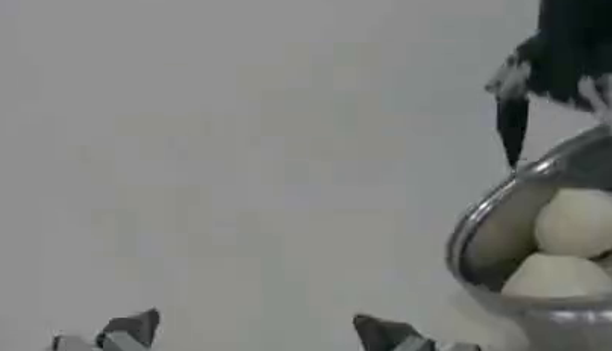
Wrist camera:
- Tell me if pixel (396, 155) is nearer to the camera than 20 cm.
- No.
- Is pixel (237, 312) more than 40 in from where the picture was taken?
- No.
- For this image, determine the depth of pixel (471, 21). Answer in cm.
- Somewhere near 47.7 cm.
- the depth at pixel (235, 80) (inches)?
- That's 17.1 in.
